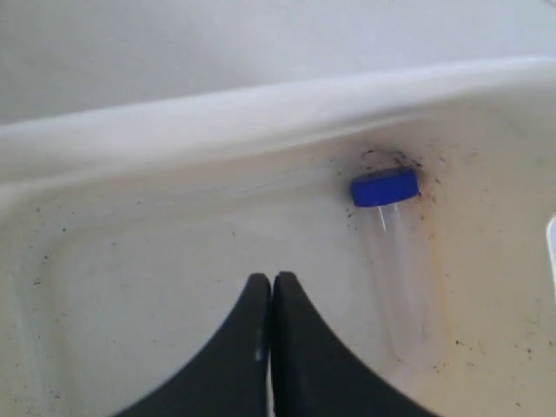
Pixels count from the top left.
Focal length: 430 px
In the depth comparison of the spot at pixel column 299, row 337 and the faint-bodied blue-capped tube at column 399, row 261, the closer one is the spot at pixel column 299, row 337.
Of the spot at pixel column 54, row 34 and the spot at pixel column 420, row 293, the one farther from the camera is the spot at pixel column 420, row 293.
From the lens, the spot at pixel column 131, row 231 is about 8.6 inches away.
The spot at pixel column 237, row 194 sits 9.0 inches from the camera.
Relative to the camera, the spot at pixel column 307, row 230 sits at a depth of 9.2 inches.
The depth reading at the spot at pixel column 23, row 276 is 8.3 inches.
